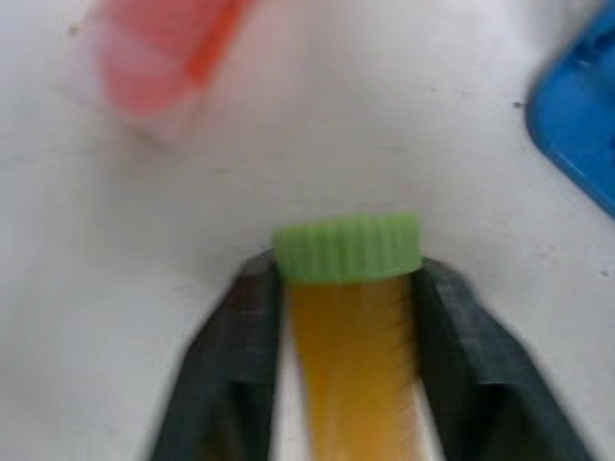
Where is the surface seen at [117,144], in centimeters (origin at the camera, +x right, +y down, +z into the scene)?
(-5.2, -2.4, 10.3)

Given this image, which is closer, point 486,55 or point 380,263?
point 380,263

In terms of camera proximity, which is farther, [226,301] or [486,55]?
[486,55]

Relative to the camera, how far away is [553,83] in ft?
0.351

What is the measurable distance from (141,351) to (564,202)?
127mm

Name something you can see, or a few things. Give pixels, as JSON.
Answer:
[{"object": "yellow test tube", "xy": [354, 375]}]

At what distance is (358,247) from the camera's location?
0.081 metres

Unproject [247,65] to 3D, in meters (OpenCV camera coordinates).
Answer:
(-0.017, -0.046, 0.104)

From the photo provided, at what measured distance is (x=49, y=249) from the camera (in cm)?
10.4

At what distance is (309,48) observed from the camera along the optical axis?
0.105 metres

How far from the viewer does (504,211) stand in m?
0.107

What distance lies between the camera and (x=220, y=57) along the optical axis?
104 mm

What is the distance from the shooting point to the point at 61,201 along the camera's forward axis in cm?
10.4

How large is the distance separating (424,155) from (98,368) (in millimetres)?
108

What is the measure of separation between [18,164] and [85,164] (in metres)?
0.018

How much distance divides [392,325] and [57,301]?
0.090 m

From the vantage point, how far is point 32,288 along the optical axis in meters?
0.104
